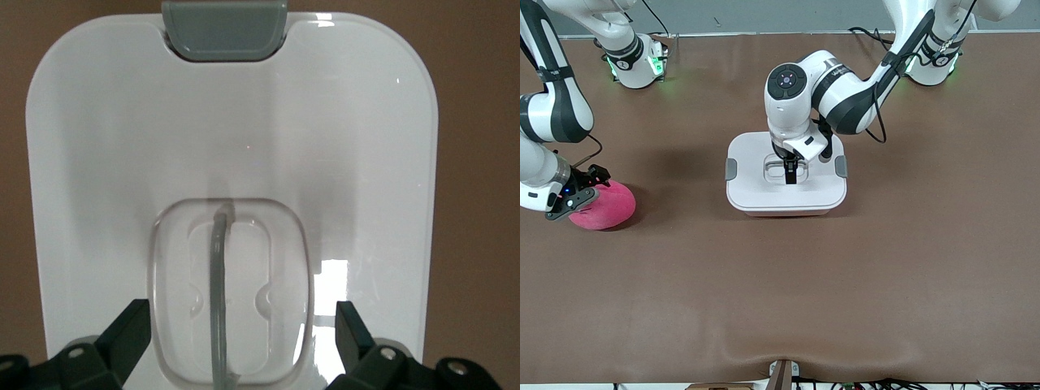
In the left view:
[INFO] the recessed handle located at 221,300 depth value: 18.9 cm.
[INFO] the recessed handle located at 221,300 L-R distance from jaws: Left by 1.4 cm.
